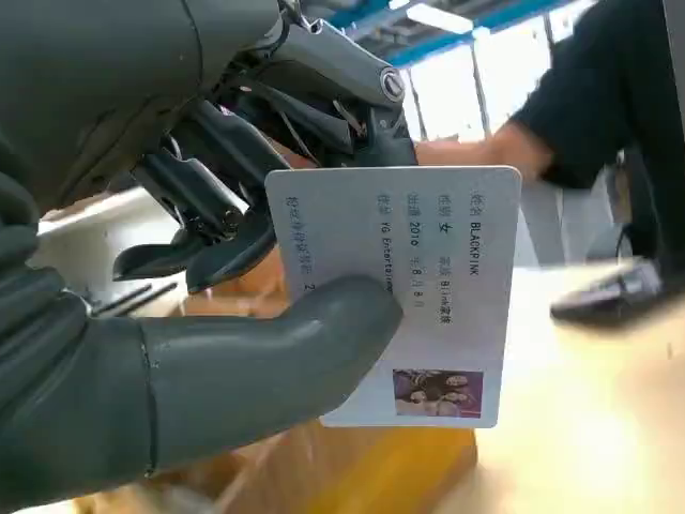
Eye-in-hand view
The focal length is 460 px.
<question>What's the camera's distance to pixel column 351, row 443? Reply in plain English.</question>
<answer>Relative to the camera, pixel column 351, row 443 sits at a depth of 20.5 cm.</answer>
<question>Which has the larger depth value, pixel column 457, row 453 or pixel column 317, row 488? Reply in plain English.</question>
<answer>Between pixel column 457, row 453 and pixel column 317, row 488, the more distant from the lens is pixel column 457, row 453.</answer>
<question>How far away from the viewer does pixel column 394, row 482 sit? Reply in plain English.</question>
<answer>Seen from the camera, pixel column 394, row 482 lies at a depth of 22.3 cm.</answer>
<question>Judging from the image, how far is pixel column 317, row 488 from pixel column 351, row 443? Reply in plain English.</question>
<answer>A string stretched from pixel column 317, row 488 to pixel column 351, row 443 would measure 2.4 cm.</answer>
